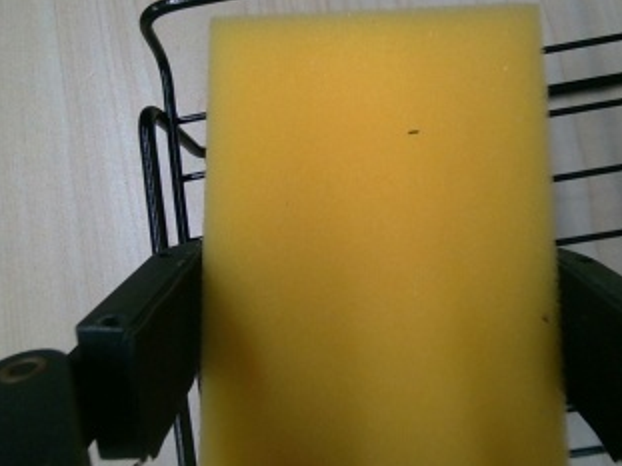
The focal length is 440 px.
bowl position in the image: Not found
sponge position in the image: (381, 243)
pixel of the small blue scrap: Not in frame
